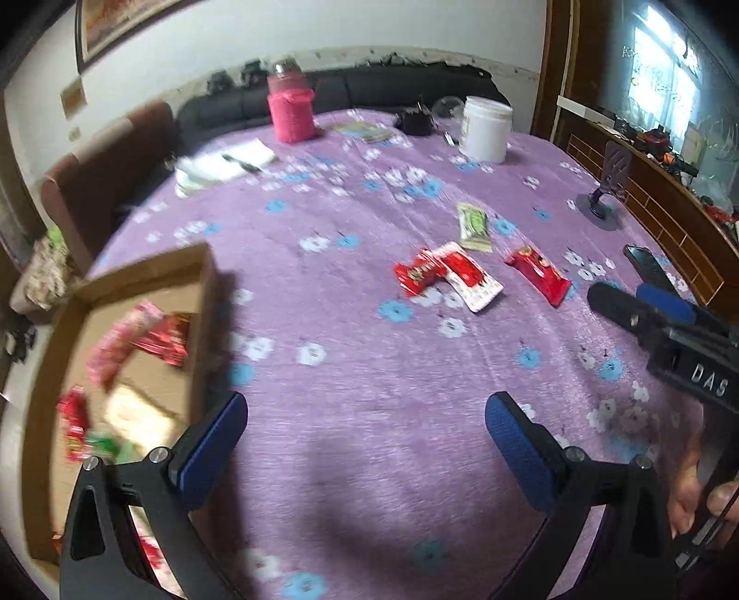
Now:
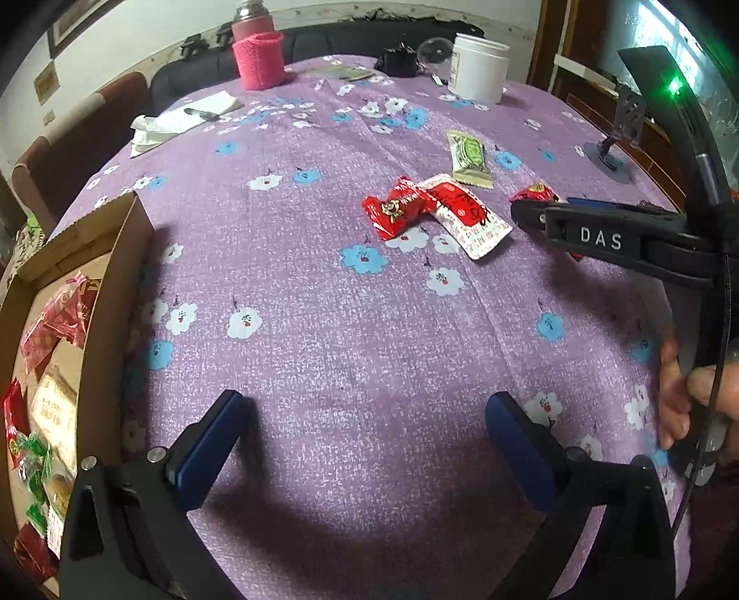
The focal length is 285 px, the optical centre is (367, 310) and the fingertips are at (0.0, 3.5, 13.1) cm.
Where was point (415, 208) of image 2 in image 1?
[432, 273]
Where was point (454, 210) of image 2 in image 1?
[460, 274]
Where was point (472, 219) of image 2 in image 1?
[473, 282]
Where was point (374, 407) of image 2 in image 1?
[406, 410]
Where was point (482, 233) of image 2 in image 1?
[480, 292]
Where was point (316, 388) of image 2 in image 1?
[366, 398]
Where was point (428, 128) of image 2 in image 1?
[442, 198]
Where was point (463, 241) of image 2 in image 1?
[466, 298]
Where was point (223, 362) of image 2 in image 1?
[297, 381]
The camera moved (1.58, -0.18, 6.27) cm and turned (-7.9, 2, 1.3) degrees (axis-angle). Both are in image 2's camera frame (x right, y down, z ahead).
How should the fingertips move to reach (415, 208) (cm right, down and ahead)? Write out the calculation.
In image 1: (432, 273)
Lens distortion: too large to triangulate
Estimated depth ≈ 15.8 cm
Right of the camera ≈ 2.9 cm
Down from the camera ≈ -6.0 cm
From the fingertips = (right, down, depth) − fingertips = (2.9, -6.0, 15.8) − (0.0, 3.5, 13.1) = (2.9, -9.5, 2.7) cm
Between the fingers? no
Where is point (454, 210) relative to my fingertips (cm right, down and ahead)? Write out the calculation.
In image 1: (460, 274)
Lens distortion: too large to triangulate
Estimated depth ≈ 15.4 cm
Right of the camera ≈ 5.1 cm
Down from the camera ≈ -5.9 cm
From the fingertips = (right, down, depth) − fingertips = (5.1, -5.9, 15.4) − (0.0, 3.5, 13.1) = (5.1, -9.4, 2.3) cm
Between the fingers? no
